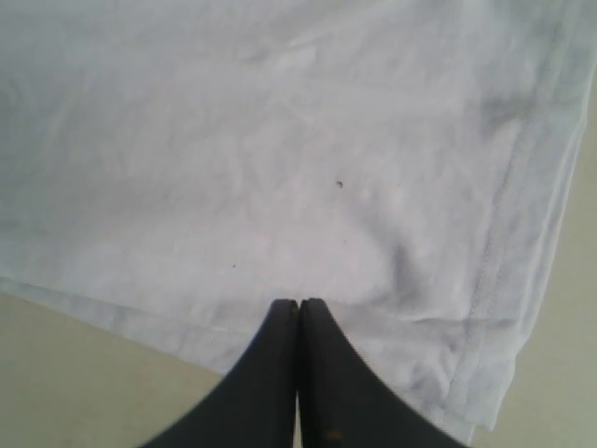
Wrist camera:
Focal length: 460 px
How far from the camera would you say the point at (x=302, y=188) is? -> The camera is 214 millimetres from the point at (x=302, y=188).
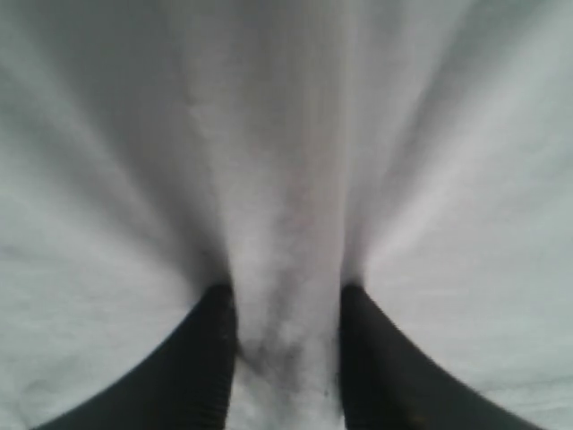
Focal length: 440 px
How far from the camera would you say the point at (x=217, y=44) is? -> The camera is 85 millimetres from the point at (x=217, y=44).
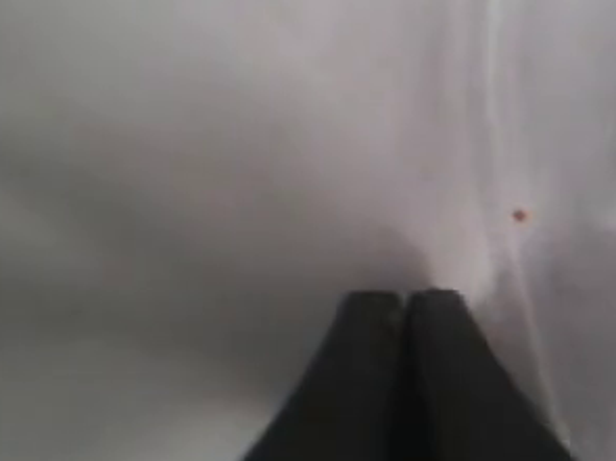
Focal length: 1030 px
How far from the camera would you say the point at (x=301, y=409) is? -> The camera is 92 millimetres from the point at (x=301, y=409).
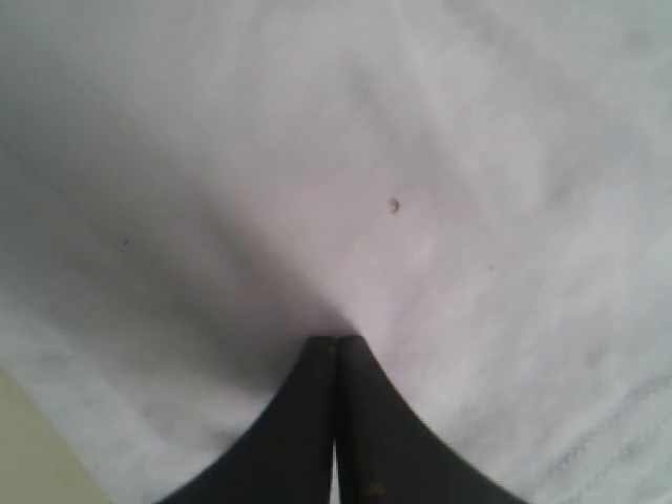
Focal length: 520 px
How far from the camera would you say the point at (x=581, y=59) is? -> The camera is 114 millimetres from the point at (x=581, y=59).
